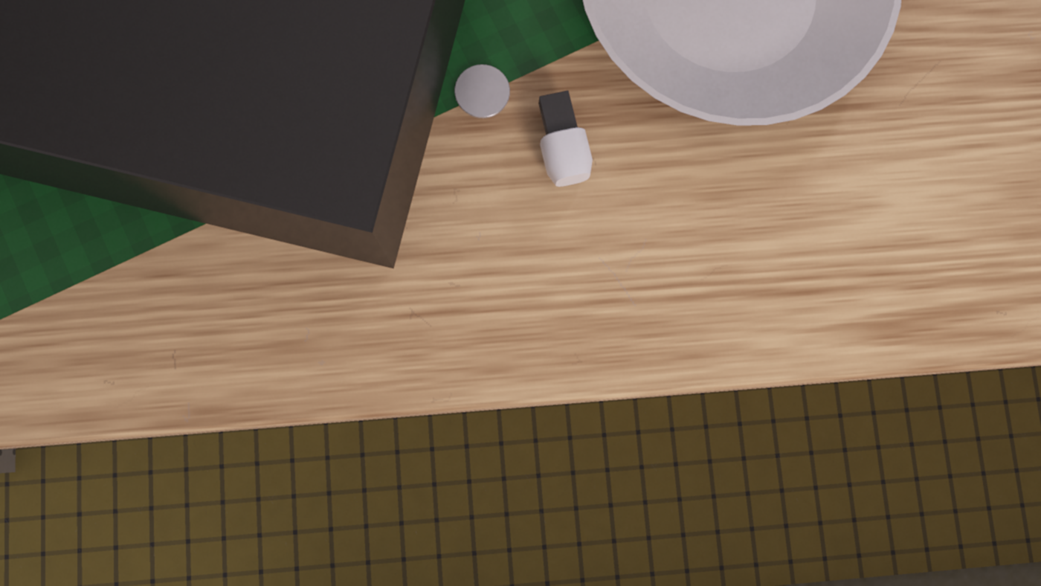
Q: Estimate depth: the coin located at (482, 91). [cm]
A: 40.1cm.
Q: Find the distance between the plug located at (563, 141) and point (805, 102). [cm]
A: 10.5cm.
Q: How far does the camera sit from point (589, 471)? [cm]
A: 107.4cm.
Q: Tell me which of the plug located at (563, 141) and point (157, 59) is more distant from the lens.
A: The plug located at (563, 141).
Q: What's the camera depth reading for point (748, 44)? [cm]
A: 40.6cm.
